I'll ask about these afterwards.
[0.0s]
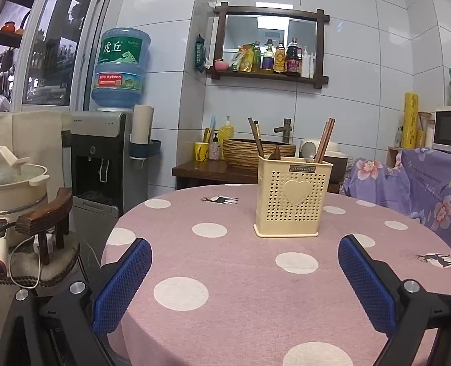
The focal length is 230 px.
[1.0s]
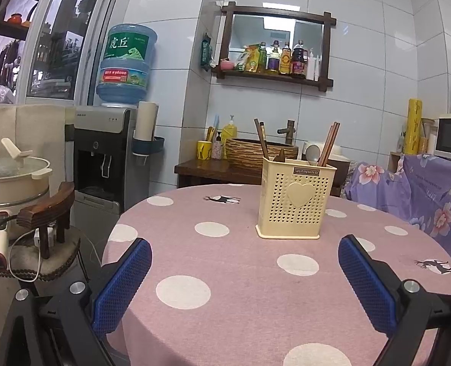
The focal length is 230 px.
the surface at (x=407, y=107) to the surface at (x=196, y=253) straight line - 65.9 in
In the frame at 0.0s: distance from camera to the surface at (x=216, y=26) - 51.8 in
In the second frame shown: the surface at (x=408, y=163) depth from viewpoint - 41.2 in
